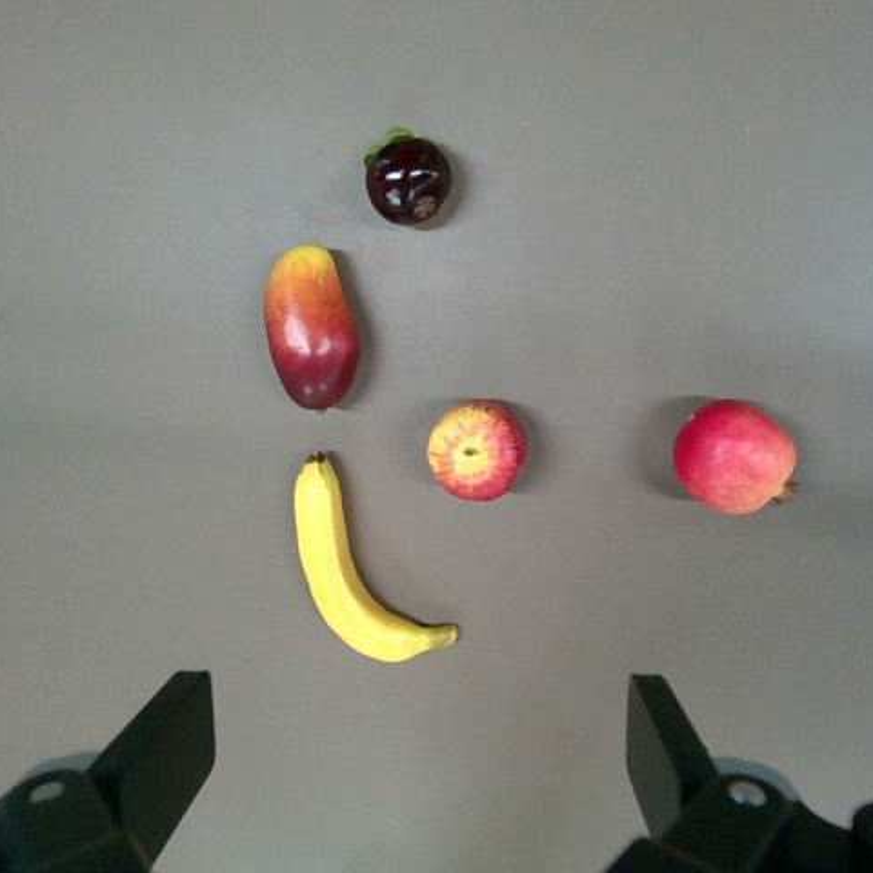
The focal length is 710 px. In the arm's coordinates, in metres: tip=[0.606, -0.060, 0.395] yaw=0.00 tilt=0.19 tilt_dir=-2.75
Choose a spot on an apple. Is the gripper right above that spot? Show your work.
Apple: at (477, 451)
Where the gripper would land: (539, 442)
Error right in the image ≈ -0.040 m
Error up in the image ≈ 0.003 m
Image right, in the arm's axes = (cos(yaw), sin(yaw)) = (cos(0.00), sin(0.00)) = (1.000, 0.000)
Image up, in the arm's axes = (-sin(yaw), cos(yaw)) = (0.000, 1.000)
Move = error right × image right + error up × image up = -0.040 × (1.000, 0.000) + 0.003 × (0.000, 1.000) = (-0.040, 0.003) m
Goal = tip + move = (0.606, -0.060) + (-0.040, 0.003) = (0.566, -0.057) m
Length of the move = √((-0.040)² + 0.003²) = 0.040 m
Lined up (within 0.02 m)? 0.040 ≥ 0.02, so no
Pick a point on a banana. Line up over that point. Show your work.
Banana: at (341, 579)
Where the gripper would land: (539, 442)
Error right in the image ≈ -0.159 m
Error up in the image ≈ -0.109 m
Image right, in the arm's axes = (cos(yaw), sin(yaw)) = (cos(0.00), sin(0.00)) = (1.000, 0.000)
Image up, in the arm's axes = (-sin(yaw), cos(yaw)) = (0.000, 1.000)
Move = error right × image right + error up × image up = -0.159 × (1.000, 0.000) + (-0.109) × (0.000, 1.000) = (-0.159, -0.109) m
Goal = tip + move = (0.606, -0.060) + (-0.159, -0.109) = (0.447, -0.169) m
Length of the move = √((-0.159)² + (-0.109)²) = 0.193 m
Already lined up (within 0.02 m)? 0.193 ≥ 0.02, so no
